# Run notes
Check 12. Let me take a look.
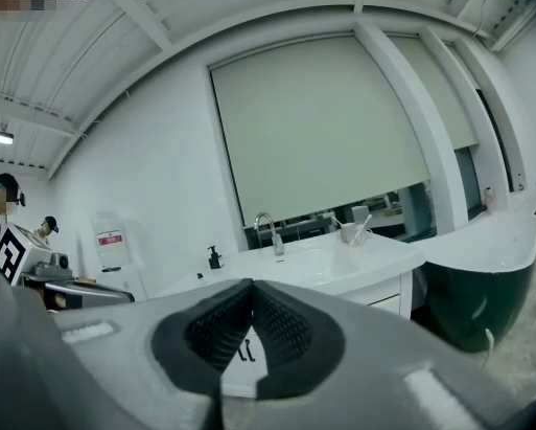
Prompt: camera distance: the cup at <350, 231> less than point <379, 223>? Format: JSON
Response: {"estimate": true}

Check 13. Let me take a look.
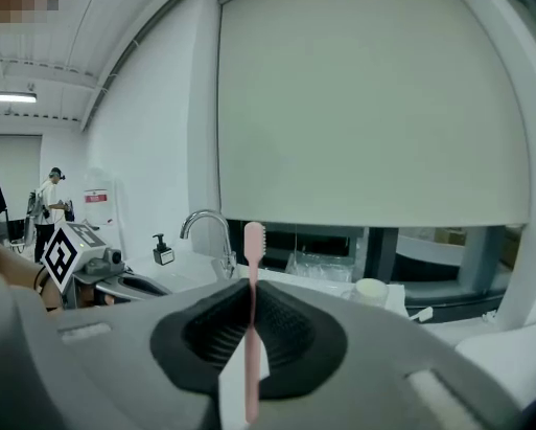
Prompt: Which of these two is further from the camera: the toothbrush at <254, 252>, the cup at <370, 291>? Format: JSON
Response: {"estimate": "cup"}

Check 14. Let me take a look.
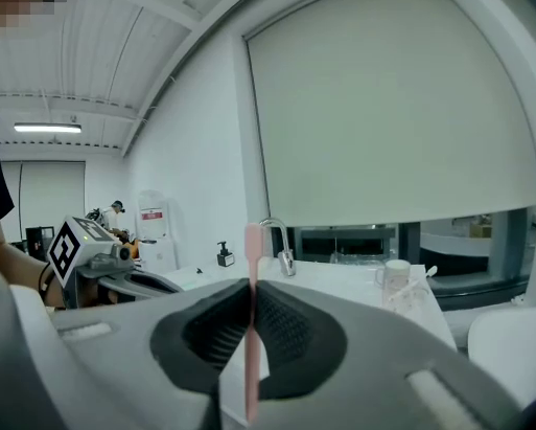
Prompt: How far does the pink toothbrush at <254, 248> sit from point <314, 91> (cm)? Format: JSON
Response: {"estimate_cm": 99.7}

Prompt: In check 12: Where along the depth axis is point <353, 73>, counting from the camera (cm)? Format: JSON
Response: {"estimate_cm": 102.5}

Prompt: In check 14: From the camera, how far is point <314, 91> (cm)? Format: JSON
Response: {"estimate_cm": 74.5}

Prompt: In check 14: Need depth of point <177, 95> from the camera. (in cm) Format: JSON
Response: {"estimate_cm": 126.1}

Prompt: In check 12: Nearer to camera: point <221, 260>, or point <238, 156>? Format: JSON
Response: {"estimate": "point <221, 260>"}

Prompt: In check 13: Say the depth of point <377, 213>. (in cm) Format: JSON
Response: {"estimate_cm": 52.9}

